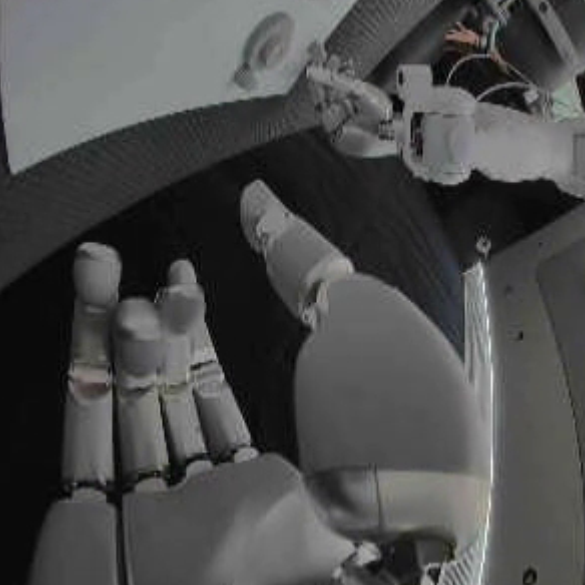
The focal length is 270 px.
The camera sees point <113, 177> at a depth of 0.230 m.
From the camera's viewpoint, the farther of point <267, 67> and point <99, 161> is point <267, 67>.
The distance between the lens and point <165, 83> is 0.185 m.
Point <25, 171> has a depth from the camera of 0.125 m.
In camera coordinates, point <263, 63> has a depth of 0.251 m.
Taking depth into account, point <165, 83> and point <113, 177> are 0.103 m apart.
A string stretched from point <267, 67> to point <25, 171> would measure 0.251 m.
